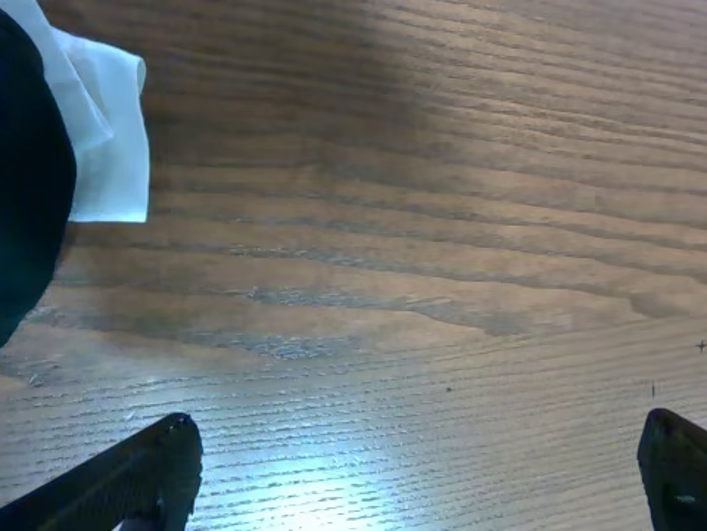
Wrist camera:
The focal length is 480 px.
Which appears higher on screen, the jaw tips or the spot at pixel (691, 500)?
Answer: the jaw tips
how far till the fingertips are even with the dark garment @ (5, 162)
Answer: 0.040 meters
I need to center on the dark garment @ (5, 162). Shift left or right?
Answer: left
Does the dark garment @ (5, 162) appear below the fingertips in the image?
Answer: no
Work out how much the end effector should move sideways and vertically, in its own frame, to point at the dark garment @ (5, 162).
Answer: 0.095 meters to the left, then 0.045 meters up
